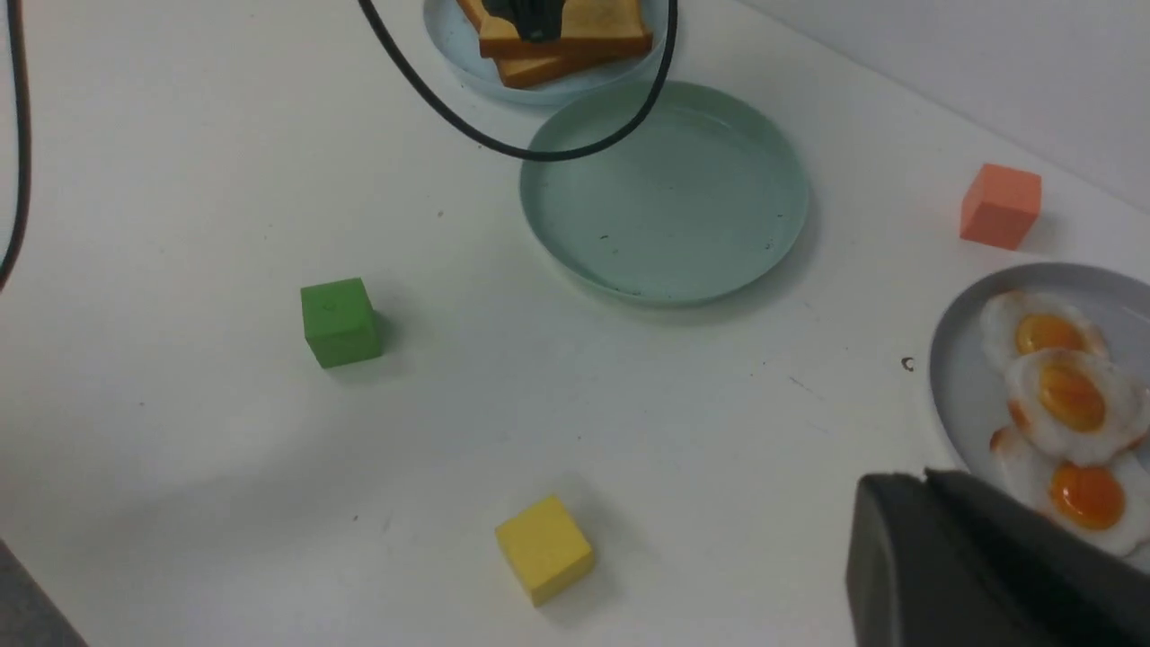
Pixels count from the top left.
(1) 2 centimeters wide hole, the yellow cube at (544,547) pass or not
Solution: No
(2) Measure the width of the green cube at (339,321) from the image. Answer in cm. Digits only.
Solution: 4.0
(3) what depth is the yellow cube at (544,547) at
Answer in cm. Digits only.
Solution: 39.0
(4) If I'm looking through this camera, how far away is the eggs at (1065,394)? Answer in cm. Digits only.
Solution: 44.6
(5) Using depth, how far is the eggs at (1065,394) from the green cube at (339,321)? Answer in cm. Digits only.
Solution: 40.0
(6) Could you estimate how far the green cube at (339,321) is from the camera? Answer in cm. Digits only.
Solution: 45.4
